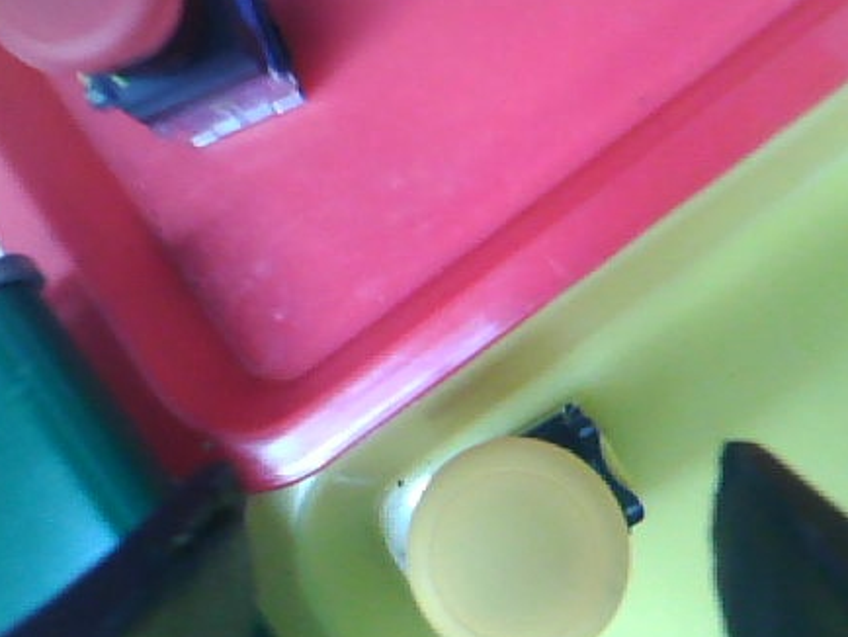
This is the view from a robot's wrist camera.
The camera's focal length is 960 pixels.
lateral correction for the red tray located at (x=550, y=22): Right.
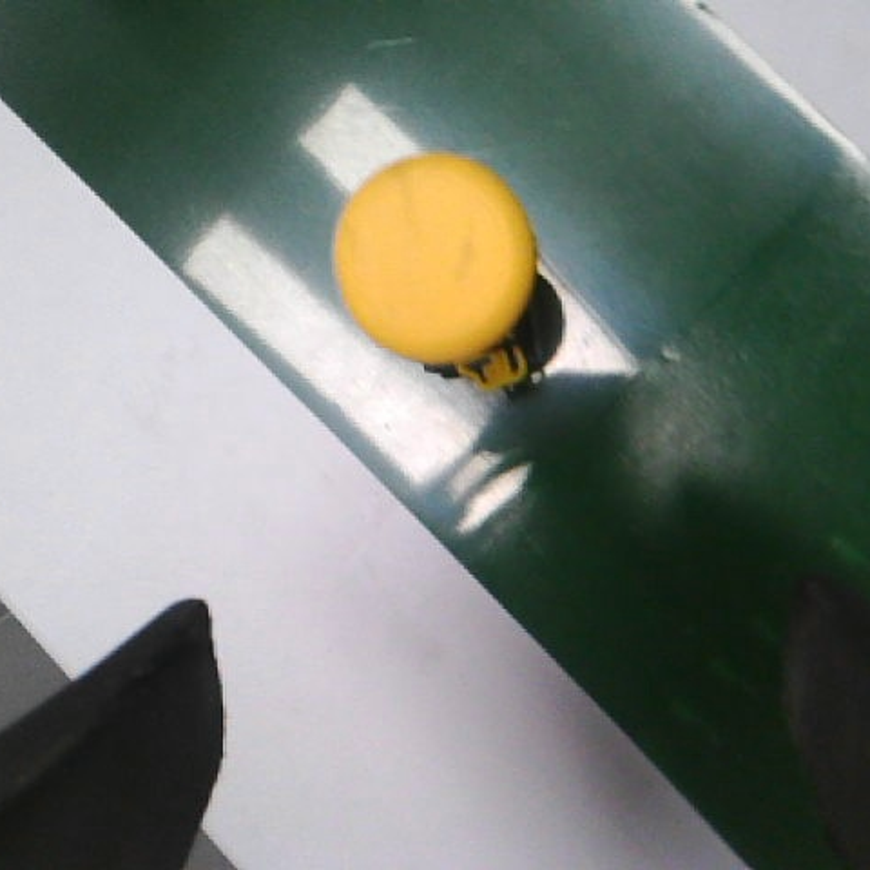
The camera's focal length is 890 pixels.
lateral correction for the yellow button: Left.
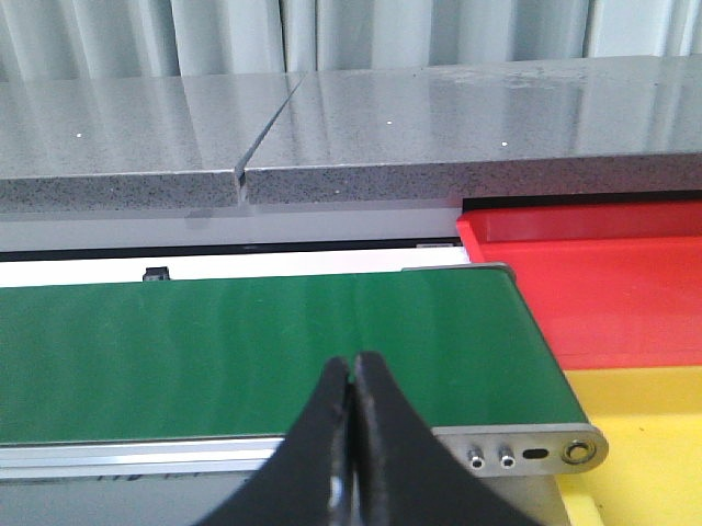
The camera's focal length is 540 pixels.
lateral correction for the yellow tray located at (x=647, y=410): Right.
